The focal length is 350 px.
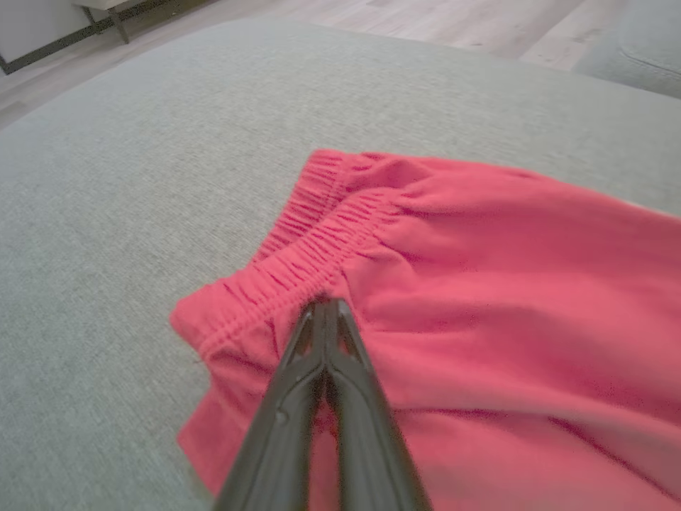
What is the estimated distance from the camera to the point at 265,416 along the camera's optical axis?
0.064 m

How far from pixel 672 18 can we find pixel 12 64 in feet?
7.511

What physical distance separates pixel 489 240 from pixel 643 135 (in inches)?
5.57

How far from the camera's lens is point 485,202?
0.132 m

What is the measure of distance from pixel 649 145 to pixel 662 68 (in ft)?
0.824

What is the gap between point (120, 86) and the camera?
335 mm

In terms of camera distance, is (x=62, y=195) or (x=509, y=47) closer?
(x=62, y=195)

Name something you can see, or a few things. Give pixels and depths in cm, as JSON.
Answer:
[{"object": "gathered elastic waistband", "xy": [313, 249], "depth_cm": 12.5}]

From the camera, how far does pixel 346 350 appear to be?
0.082 meters

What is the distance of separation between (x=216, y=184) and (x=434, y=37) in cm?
130.1

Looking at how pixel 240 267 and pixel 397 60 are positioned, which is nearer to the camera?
pixel 240 267

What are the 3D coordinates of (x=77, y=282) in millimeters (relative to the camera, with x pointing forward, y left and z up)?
(175, 139, -14)

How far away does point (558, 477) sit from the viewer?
0.091 m

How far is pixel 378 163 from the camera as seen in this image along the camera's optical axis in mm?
145

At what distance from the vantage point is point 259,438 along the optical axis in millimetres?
59

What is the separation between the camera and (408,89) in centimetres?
25.2

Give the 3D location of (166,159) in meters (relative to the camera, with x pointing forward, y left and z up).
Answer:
(0.230, 0.115, 0.063)

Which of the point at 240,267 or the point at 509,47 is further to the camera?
the point at 509,47
